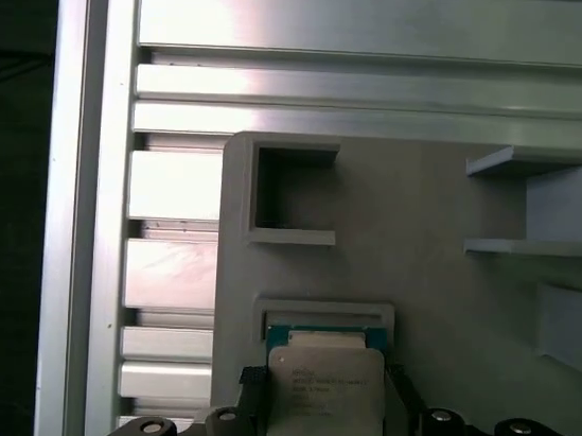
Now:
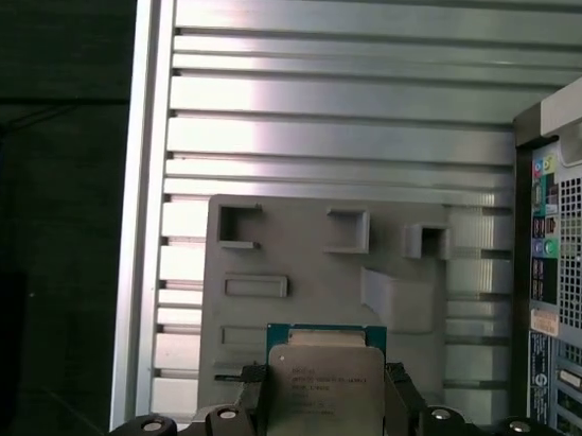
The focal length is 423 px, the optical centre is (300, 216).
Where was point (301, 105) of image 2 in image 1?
out of view
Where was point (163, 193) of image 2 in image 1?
[132, 132]
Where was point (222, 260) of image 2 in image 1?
[254, 270]
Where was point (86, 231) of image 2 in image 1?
hidden
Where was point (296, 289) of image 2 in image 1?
[405, 322]
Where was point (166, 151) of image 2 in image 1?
[138, 46]
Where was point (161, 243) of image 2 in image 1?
[127, 233]
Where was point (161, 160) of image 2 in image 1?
[127, 64]
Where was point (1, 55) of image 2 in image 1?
out of view
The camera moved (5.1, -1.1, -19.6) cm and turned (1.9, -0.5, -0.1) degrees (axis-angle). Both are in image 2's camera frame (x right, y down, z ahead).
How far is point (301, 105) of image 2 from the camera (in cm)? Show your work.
Same point in image 1: out of view, so can't triangulate
Estimated depth ≈ 39.5 cm
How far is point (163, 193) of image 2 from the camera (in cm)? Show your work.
Same point in image 1: (132, 132)
Lens distortion: small
Without the rotation = (132, 132) rotated by (-1.9, 0.5, 0.1) degrees = (137, 146)
Disparity in y = 146 − 193 = -47 px
Pixels from centre = 146 − 216 = -70 px
Depth = (focal length × move down − pixels from centre × move ahead) / disparity = (423 × (-1.1) − (-70) × (-19.6)) / (-47) = (-465.3 − 1372) / (-47) = -1837.3 / (-47) = 39.1 cm
